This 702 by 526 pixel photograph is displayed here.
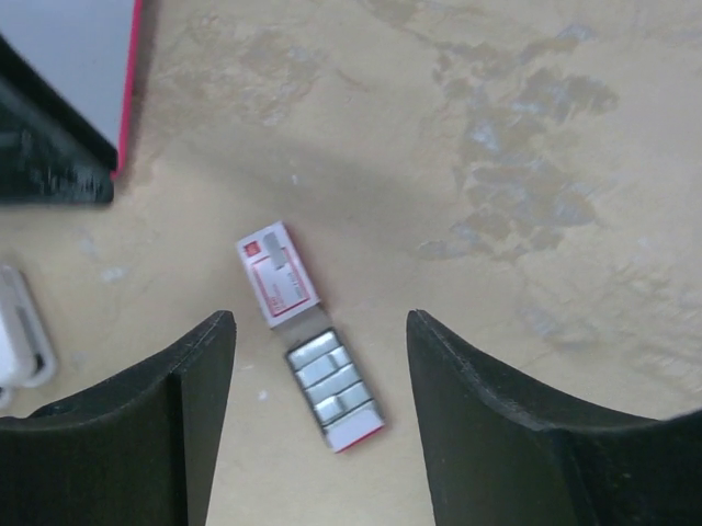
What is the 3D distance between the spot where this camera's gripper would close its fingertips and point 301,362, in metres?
0.173

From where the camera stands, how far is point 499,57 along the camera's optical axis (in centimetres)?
35.4

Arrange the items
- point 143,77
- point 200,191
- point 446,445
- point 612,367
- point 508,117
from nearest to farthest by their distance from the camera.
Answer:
point 446,445 → point 612,367 → point 508,117 → point 200,191 → point 143,77

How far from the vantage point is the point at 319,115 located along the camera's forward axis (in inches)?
14.44

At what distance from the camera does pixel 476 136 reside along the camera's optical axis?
34.1 cm

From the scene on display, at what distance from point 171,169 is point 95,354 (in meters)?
0.155

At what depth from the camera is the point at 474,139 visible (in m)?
0.341

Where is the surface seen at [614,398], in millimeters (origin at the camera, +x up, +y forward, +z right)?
(-79, 284, 154)

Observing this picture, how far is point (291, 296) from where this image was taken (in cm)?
31.2

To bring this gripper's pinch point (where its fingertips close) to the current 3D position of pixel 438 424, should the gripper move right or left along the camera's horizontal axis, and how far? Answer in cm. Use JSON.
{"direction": "right", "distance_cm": 3.0}

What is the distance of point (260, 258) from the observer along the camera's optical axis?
32.5 cm

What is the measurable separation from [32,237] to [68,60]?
5.74 inches

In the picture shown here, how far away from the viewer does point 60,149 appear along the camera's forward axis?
0.534 feet

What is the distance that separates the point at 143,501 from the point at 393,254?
0.267 metres

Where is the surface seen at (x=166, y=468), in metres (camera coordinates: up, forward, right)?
(-0.037, 0.082, -0.033)

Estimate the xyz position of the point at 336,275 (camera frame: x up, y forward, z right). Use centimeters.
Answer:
(-0.9, 33.1, -1.1)

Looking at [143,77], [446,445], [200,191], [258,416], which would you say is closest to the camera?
[446,445]

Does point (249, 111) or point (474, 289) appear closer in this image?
point (474, 289)

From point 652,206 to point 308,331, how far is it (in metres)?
0.234

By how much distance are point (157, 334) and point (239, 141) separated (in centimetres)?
16.1

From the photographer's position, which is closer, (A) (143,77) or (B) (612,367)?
(B) (612,367)

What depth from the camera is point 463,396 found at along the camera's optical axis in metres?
0.088

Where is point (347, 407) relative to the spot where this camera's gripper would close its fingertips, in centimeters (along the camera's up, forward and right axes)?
(-7.3, 15.0, 0.7)

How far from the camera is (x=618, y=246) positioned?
0.307 meters

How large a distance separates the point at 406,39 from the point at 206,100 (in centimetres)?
16.7

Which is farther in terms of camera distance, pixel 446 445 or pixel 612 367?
pixel 612 367

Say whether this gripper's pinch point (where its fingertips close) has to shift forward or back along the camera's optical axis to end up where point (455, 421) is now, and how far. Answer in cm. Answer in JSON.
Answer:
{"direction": "back", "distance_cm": 5.5}
